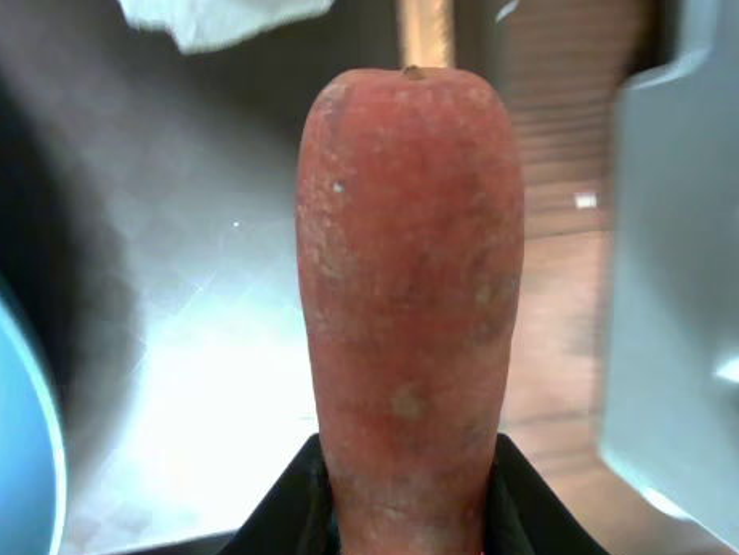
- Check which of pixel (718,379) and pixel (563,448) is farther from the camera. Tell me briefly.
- Looks like pixel (563,448).
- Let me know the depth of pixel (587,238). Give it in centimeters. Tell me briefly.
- It's 19.6 cm away.
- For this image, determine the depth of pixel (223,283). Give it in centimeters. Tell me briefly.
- Roughly 17.4 cm from the viewpoint.
